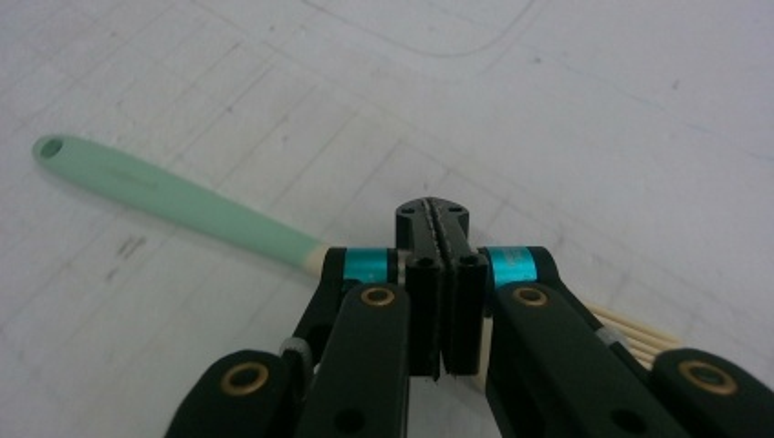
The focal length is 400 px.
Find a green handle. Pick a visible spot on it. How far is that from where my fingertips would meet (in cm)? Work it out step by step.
Where the fingertips would meet: pixel (418, 241), depth: about 11.2 cm
Green handle: pixel (95, 166), depth: about 13.2 cm
Ahead = object depth - fingertip depth = 13.2 - 11.2 = 2.0 cm
Right of the fingertips: about -10.7 cm
Down from the fingertips: about -2.4 cm
Distance = sqrt(ahead^2 + right^2 + down^2) = sqrt(2.0^2 + (-10.7)^2 + (-2.4)^2) = 11.1 cm
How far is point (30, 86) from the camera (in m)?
0.15
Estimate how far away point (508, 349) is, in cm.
6.5
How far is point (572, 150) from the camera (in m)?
0.13
